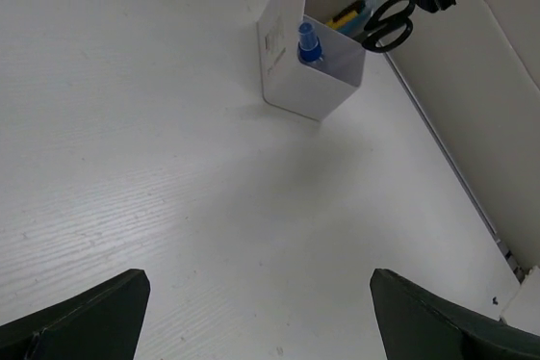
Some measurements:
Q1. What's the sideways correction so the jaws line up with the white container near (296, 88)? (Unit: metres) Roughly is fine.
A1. right 0.03

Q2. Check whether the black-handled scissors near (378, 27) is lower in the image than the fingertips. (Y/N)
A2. N.

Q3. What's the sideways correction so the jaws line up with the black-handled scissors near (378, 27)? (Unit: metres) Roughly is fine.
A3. right 0.13

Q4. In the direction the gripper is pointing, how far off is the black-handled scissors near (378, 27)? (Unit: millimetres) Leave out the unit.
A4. 370

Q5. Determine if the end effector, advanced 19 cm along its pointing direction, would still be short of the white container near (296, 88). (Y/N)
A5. Y.

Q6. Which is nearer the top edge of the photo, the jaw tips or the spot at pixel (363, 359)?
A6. The jaw tips.

